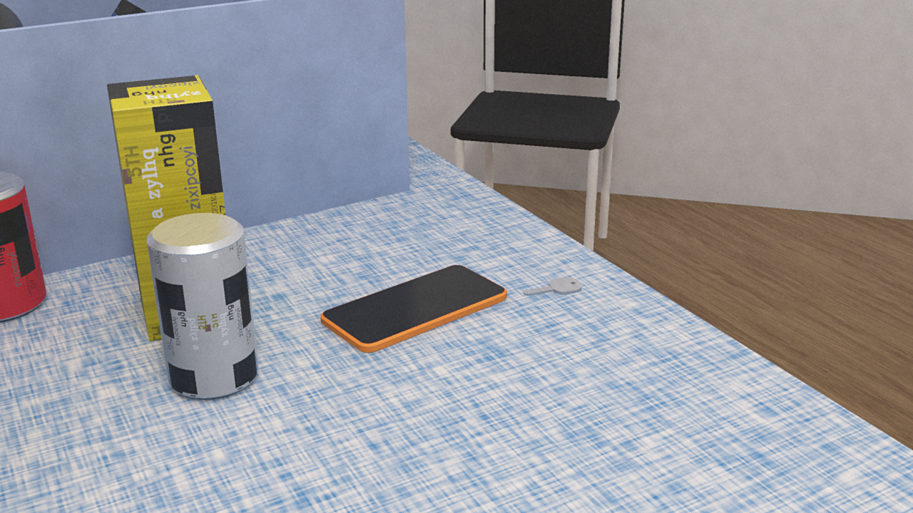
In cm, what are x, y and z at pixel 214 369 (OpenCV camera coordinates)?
(-17.1, 8.0, 71.4)

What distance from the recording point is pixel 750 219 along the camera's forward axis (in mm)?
3394

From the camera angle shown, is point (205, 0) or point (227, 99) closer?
point (227, 99)

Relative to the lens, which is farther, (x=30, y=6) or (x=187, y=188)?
(x=30, y=6)

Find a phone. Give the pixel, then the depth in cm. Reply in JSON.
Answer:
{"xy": [412, 308], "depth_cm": 83.4}

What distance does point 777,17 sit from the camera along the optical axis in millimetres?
3219

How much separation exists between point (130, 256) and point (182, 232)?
0.910ft

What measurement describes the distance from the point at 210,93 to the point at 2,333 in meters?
0.28

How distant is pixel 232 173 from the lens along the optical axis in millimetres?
976

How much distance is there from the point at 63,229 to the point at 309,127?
0.25m

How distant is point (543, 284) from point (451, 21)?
274.0 centimetres

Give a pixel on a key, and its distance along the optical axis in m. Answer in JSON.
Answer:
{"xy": [558, 287], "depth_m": 0.878}

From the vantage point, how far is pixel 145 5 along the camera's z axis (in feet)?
4.13

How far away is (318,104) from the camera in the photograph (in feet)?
3.28

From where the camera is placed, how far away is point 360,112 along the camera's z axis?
1.03 metres

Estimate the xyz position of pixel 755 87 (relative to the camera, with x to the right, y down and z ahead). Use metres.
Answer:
(0.986, -0.557, 3.328)

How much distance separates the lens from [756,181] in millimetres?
3458

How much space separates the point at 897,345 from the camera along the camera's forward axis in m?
2.63
